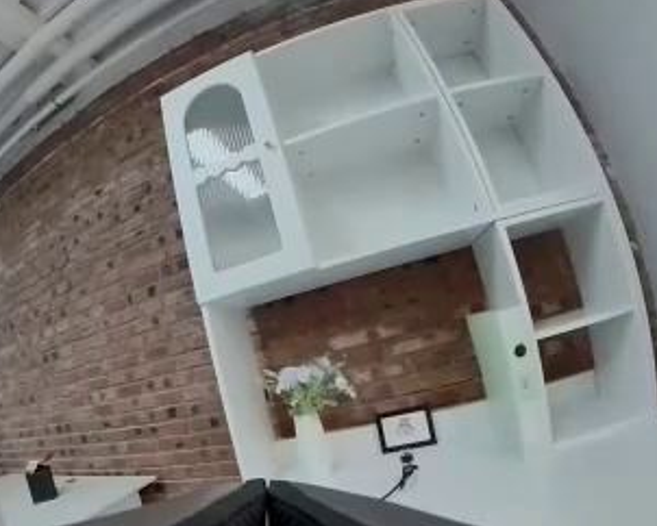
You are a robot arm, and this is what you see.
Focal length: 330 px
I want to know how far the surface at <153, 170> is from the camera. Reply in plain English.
The range from the camera to the surface at <153, 170> is 125 cm.

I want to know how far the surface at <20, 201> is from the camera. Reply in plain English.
The range from the camera to the surface at <20, 201> is 141 cm.

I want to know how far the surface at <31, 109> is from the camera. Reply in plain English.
The range from the camera to the surface at <31, 109> is 127 cm.

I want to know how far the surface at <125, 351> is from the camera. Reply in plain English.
The range from the camera to the surface at <125, 351> is 113 cm.

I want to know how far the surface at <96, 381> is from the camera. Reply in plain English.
The range from the camera to the surface at <96, 381> is 113 cm.

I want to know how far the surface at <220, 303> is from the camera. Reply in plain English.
The range from the camera to the surface at <220, 303> is 81 cm.

